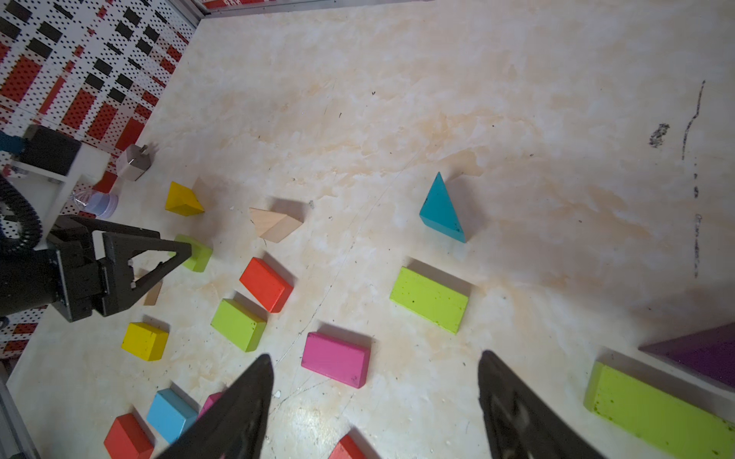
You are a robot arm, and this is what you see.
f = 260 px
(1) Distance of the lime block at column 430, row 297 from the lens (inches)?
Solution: around 8.3 inches
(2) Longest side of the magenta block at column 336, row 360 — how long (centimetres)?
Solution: around 6.2 centimetres
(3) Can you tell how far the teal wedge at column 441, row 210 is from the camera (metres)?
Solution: around 0.213 metres
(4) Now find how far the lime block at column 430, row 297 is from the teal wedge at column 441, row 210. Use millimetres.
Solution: around 67 millimetres
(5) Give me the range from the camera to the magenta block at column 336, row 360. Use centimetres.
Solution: around 22.6 centimetres
